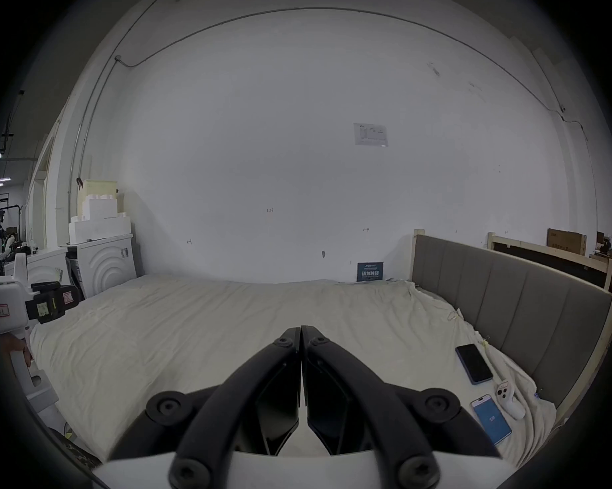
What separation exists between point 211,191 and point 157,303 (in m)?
0.806

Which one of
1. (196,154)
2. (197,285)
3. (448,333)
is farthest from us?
(196,154)

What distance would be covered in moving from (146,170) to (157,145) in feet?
0.784

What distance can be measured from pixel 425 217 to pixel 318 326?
103.2cm

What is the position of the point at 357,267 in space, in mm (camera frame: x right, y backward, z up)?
(337, -1200, -150)

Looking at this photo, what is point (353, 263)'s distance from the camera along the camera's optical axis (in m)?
1.199

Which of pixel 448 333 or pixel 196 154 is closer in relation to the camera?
pixel 448 333

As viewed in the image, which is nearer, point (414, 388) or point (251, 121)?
point (414, 388)

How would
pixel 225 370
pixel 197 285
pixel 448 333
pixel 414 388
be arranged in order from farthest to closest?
pixel 197 285 > pixel 448 333 > pixel 225 370 > pixel 414 388

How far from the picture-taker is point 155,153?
1.148 meters

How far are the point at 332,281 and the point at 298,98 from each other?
1.271 metres

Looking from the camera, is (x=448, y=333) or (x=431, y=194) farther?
(x=431, y=194)

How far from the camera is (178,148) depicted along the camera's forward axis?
3.726ft

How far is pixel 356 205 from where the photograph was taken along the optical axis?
1.145m

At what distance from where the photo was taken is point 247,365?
0.064 metres

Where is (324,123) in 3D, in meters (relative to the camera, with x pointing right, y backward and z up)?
(0.123, -1.075, 0.791)

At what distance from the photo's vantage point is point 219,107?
107.6 centimetres

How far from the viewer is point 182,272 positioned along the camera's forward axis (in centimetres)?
127.5

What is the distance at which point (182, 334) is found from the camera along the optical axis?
0.549 m

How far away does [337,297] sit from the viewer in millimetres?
923

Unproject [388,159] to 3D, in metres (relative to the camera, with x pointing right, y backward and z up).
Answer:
(0.543, -1.088, 0.563)

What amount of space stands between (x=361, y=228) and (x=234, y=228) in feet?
2.724

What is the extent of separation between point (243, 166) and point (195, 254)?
0.725 m
